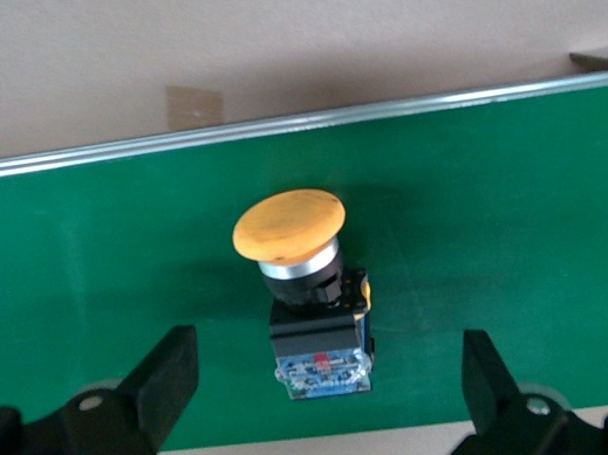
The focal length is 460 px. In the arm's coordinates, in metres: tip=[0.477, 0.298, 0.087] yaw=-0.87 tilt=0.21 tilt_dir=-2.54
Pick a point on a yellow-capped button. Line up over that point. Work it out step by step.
Yellow-capped button: at (305, 291)
Where the gripper would land: (333, 340)
Error right in the image ≈ -0.009 m
Error up in the image ≈ 0.025 m
Image right, in the arm's axes = (cos(yaw), sin(yaw)) = (cos(-0.87), sin(-0.87)) = (0.645, -0.764)
Image up, in the arm's axes = (-sin(yaw), cos(yaw)) = (0.764, 0.645)
Move = error right × image right + error up × image up = -0.009 × (0.645, -0.764) + 0.025 × (0.764, 0.645) = (0.013, 0.023) m
New position = tip + move = (0.477, 0.298) + (0.013, 0.023) = (0.490, 0.321) m
Length of the move = √(0.013² + 0.023²) = 0.026 m
Lined up to begin with (within 0.02 m)? 0.026 ≥ 0.02, so no
